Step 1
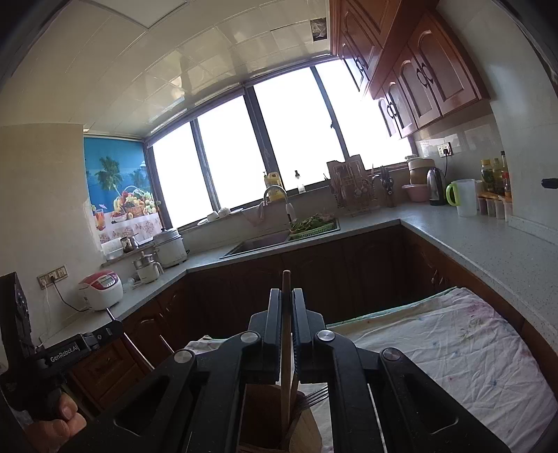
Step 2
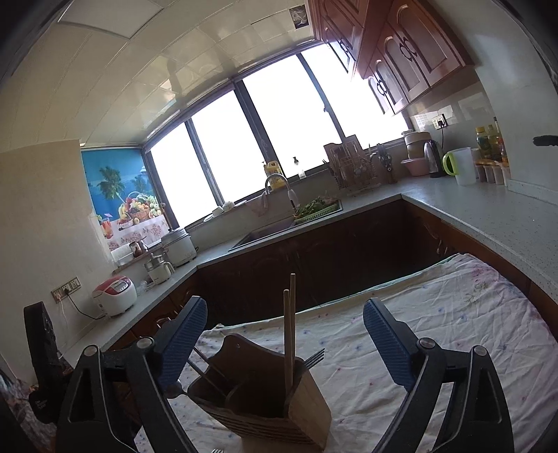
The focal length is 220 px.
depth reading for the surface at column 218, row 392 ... 0.22m
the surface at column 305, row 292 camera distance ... 1.34m
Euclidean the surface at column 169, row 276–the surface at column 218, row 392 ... 1.42m
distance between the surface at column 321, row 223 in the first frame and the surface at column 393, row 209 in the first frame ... 0.52m
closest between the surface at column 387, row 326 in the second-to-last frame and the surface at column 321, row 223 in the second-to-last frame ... The surface at column 387, row 326 in the second-to-last frame
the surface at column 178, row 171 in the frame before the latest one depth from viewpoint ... 2.05m
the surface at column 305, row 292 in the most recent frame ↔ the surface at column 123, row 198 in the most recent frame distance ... 1.87m
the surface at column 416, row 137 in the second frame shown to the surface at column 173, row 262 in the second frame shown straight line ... 2.11m
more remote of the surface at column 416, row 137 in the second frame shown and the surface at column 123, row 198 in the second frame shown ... The surface at column 123, row 198 in the second frame shown
